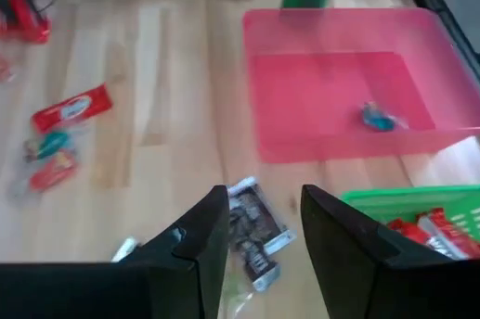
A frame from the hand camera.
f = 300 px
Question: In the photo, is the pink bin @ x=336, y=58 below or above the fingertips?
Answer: Above.

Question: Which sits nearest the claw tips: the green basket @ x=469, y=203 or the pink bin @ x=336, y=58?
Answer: The green basket.

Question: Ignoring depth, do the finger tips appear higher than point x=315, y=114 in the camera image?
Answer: No.

